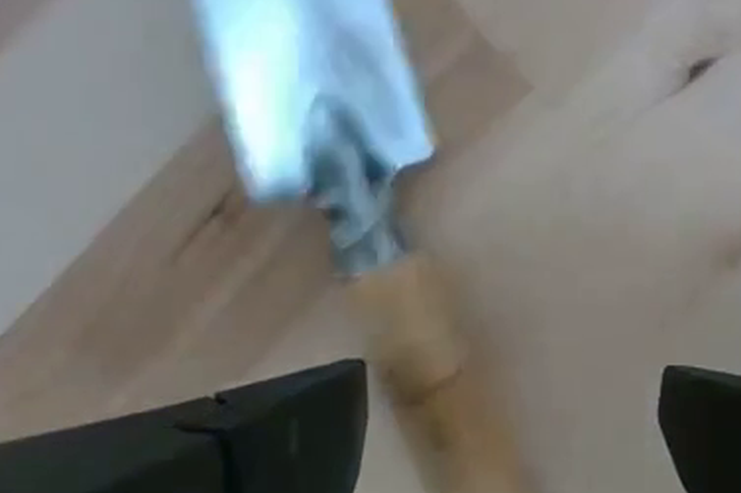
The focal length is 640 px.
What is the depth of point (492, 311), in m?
0.121
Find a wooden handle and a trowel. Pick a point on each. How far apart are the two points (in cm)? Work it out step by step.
Wooden handle: at (453, 427), depth: about 11.7 cm
Trowel: at (327, 128), depth: about 10.5 cm
Difference across the image: about 5.5 cm
Depth difference = 11.7 - 10.5 = 1.2 cm
Total distance = sqrt(difference across the image^2 + depth difference^2) = sqrt(5.5^2 + 1.2^2) = 5.6 cm
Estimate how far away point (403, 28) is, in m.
0.113
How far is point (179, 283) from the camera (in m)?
0.121
